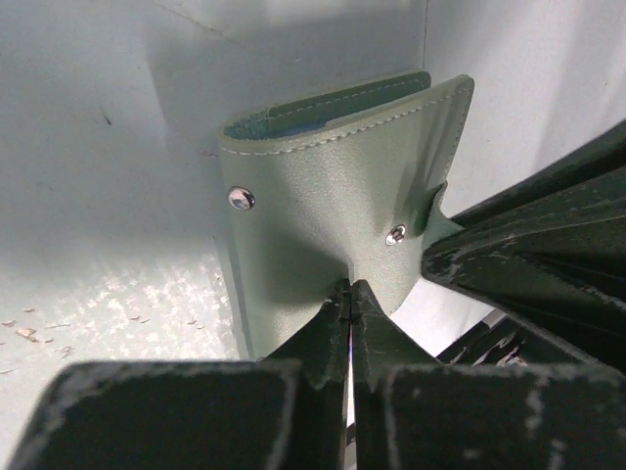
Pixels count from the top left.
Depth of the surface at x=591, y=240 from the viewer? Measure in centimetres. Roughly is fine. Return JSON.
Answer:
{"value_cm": 10}
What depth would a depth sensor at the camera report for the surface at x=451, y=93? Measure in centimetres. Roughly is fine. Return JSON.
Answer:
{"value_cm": 12}
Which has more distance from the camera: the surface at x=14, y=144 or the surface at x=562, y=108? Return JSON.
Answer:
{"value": "surface at x=562, y=108"}
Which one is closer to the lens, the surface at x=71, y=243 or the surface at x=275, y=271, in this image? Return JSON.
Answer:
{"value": "surface at x=71, y=243"}
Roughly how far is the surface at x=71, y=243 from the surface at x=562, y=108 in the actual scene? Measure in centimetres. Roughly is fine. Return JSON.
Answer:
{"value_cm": 22}
